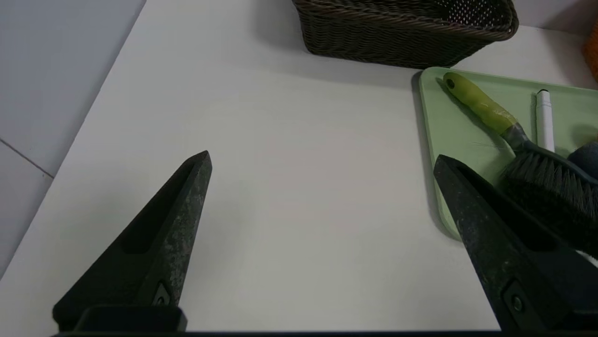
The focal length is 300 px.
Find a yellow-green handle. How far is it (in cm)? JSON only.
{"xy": [495, 116], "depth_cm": 38.9}
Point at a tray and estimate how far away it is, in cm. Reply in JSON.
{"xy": [461, 139], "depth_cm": 39.5}
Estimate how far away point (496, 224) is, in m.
0.08
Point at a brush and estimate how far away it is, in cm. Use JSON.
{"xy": [544, 181], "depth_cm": 33.0}
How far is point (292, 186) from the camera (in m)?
0.34
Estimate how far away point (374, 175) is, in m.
0.36
